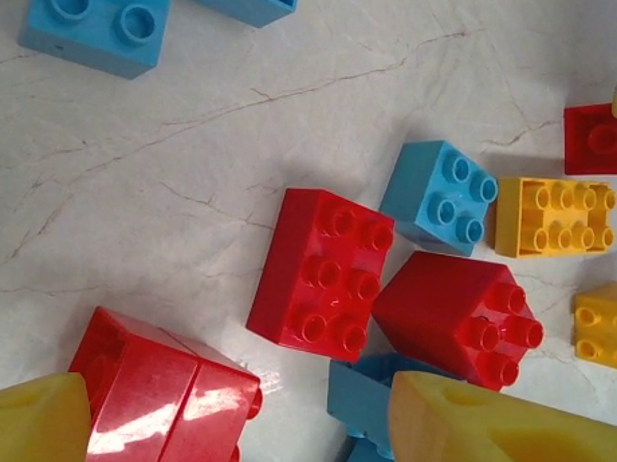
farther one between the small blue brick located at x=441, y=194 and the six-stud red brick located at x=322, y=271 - The small blue brick
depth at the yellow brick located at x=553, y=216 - 8 in
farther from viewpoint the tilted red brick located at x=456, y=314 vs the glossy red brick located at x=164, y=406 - The tilted red brick
